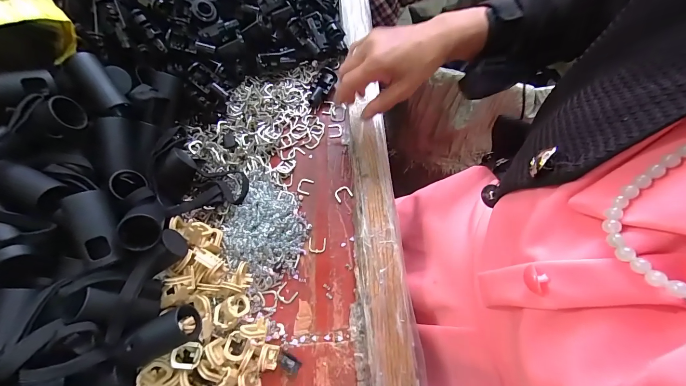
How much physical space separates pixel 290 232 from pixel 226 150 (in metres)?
0.132

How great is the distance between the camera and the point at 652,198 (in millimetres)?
143

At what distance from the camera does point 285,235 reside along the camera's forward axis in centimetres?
33.3

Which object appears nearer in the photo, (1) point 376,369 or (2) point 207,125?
(1) point 376,369

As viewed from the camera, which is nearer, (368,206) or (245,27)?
(368,206)

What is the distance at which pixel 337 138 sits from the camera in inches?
15.49

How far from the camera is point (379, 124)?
379mm

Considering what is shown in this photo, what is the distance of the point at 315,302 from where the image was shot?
0.318 m

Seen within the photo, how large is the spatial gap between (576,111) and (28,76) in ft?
1.428

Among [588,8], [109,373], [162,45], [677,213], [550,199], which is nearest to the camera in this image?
[677,213]

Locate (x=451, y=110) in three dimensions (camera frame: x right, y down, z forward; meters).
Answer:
(0.199, -0.152, 0.558)

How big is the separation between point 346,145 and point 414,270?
0.174 meters

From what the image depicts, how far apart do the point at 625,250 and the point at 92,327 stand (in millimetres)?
337

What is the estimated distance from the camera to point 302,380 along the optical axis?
29.1 cm

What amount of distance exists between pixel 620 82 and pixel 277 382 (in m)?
0.349

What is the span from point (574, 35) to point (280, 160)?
1.077 ft

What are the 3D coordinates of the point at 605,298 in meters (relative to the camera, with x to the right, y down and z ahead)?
(0.124, 0.050, 0.144)

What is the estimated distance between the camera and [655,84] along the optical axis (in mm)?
155

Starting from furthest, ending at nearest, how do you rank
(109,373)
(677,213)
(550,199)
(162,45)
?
1. (162,45)
2. (109,373)
3. (550,199)
4. (677,213)

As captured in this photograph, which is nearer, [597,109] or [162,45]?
[597,109]

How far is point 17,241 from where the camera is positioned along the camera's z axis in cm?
23.1

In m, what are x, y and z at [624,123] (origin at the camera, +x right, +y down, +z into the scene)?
(0.145, -0.036, 0.157)

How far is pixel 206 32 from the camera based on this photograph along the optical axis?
37.4 centimetres
